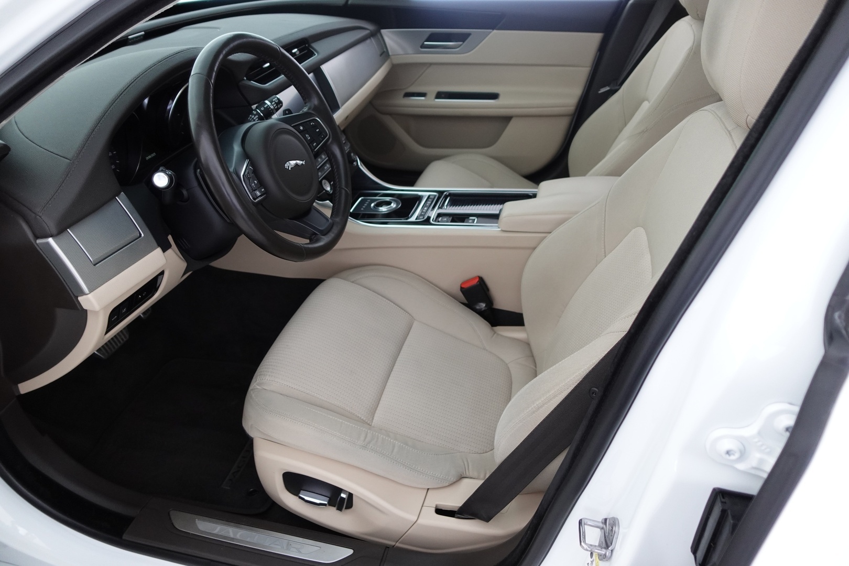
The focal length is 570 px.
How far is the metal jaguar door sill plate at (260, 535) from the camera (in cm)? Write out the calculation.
Endpoints: (170, 519), (344, 558)
Physical size ≈ 28.9 cm
Apparent size = √((344 - 170)² + (558 - 519)²) = 178 px
Distance from the camera = focal length · physical size / apparent size = 570 · 28.9 / 178 = 92.5 cm
